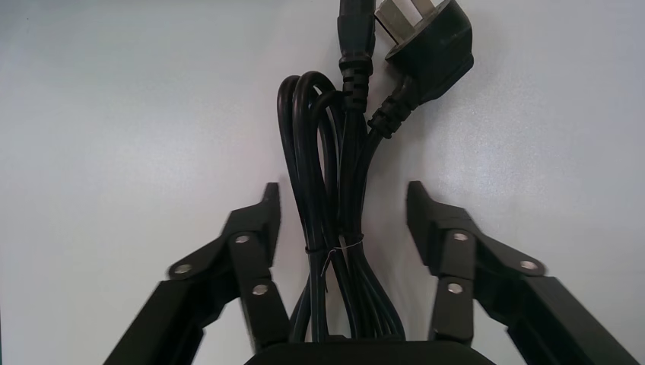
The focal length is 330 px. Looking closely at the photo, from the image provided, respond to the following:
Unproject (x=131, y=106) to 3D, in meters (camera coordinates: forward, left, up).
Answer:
(0.184, 0.107, 0.045)

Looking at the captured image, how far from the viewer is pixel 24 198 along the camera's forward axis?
0.642 ft

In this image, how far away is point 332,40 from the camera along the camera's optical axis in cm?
16.8

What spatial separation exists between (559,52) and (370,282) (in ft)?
0.459

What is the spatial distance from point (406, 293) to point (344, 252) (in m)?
0.046

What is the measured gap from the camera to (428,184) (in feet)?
0.549

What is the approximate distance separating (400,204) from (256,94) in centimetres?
9.5

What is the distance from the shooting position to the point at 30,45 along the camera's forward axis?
188 millimetres

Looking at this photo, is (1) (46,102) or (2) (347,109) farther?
(1) (46,102)

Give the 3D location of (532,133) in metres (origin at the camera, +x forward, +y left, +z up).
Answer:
(0.159, -0.101, 0.026)

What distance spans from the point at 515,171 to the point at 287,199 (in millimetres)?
116

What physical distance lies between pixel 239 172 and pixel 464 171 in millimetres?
117

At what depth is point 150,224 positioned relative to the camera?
0.188 metres

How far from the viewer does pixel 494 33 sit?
0.514 ft

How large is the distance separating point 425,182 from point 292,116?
0.245 ft

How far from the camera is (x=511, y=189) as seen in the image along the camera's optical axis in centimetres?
16.2

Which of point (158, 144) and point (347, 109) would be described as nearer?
point (347, 109)

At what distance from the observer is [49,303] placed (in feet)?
0.662

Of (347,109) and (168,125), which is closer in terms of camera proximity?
(347,109)

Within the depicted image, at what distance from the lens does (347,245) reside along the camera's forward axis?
0.508 ft

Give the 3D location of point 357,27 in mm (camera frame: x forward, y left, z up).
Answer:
(141, -14, 68)
